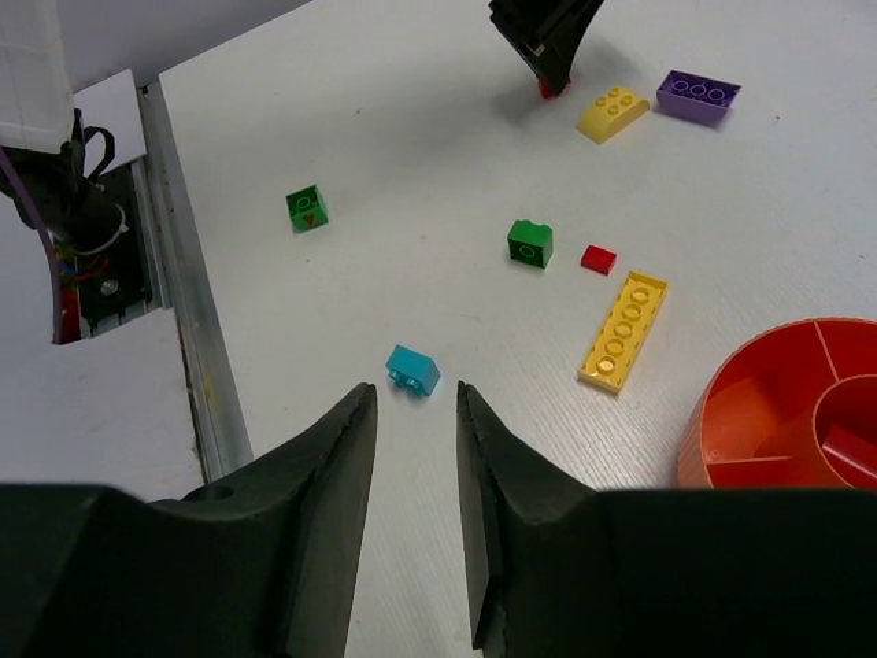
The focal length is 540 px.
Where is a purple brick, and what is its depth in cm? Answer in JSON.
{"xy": [699, 99], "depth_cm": 47.5}
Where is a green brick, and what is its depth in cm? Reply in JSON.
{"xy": [530, 240], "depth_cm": 42.6}
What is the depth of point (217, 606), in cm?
5.4
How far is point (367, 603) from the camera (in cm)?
35.6
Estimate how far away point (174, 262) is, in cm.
54.3
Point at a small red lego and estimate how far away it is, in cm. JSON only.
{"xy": [598, 259], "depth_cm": 43.2}
